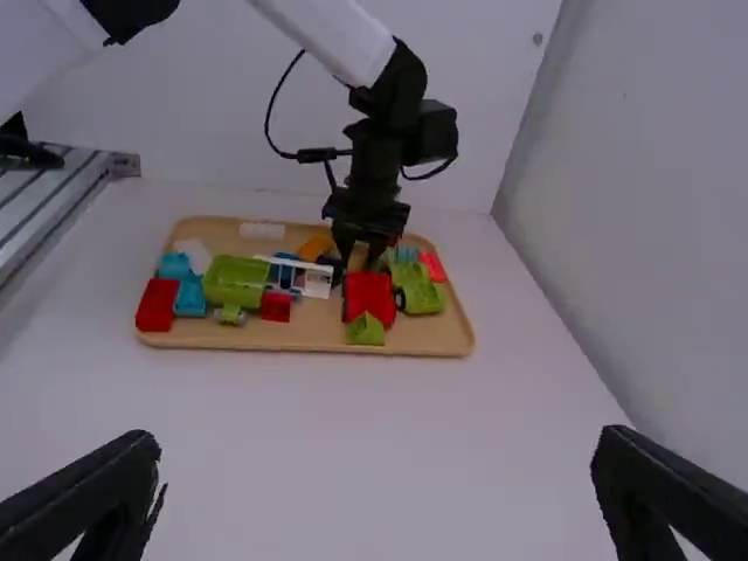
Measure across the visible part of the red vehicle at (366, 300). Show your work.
Actual size ~ 6.0 cm
Edge pixels: (344, 300), (394, 300)
Size in pixels = 394 - 344 = 50 px
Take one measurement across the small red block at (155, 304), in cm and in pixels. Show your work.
Actual size ~ 3.3 cm
Edge pixels: (140, 302), (173, 308)
Size in pixels = sqrt((173 - 140)**2 + (308 - 302)**2) = 34 px
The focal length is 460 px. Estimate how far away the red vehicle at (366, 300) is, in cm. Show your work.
Depth = focal length * actual size / size in pixels = 460 * 6.0 / 50 = 55.2 cm
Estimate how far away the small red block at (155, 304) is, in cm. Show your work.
Depth = focal length * actual size / size in pixels = 460 * 3.3 / 34 = 44.6 cm
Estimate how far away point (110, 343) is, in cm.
45.6
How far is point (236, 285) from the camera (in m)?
0.50
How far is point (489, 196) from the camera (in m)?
0.86
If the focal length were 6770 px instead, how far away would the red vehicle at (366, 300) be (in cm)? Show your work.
Depth = focal length * actual size / size in pixels = 6770 * 6.0 / 50 = 812.4 cm
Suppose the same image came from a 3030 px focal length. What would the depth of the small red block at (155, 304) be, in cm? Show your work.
Depth = focal length * actual size / size in pixels = 3030 * 3.3 / 34 = 294.1 cm
